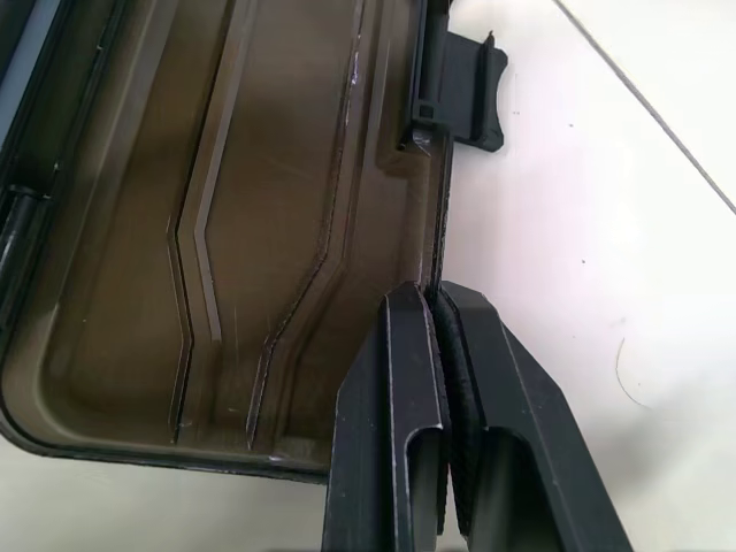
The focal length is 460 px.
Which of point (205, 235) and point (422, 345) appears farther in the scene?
point (205, 235)

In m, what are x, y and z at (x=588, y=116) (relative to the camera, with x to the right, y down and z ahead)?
(0.071, -0.050, 0.141)

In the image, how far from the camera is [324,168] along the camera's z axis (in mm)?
109

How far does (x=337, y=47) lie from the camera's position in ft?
0.40

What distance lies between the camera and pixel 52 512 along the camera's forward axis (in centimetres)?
8.2

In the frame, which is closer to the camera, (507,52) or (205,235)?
(205,235)

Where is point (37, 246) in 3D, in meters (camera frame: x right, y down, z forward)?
(-0.066, -0.006, 0.091)

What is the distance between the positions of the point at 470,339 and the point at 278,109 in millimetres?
76

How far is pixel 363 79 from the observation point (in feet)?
0.39

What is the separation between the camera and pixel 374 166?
11.2 cm

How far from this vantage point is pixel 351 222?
106 mm

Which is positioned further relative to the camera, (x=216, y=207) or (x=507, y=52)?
(x=507, y=52)

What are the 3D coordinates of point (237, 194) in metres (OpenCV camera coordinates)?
(-0.028, -0.018, 0.103)

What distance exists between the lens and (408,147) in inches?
4.45

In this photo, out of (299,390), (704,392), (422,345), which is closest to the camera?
(422,345)

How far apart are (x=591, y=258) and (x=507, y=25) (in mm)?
81

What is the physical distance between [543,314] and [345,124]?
0.07m

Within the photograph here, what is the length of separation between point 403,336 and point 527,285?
5.9 centimetres

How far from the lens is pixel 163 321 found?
9.1 centimetres

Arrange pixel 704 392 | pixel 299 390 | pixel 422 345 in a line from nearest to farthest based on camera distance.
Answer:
pixel 422 345
pixel 299 390
pixel 704 392

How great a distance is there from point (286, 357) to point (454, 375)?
0.127 feet

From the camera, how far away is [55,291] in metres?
0.09

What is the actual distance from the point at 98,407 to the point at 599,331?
0.381 ft
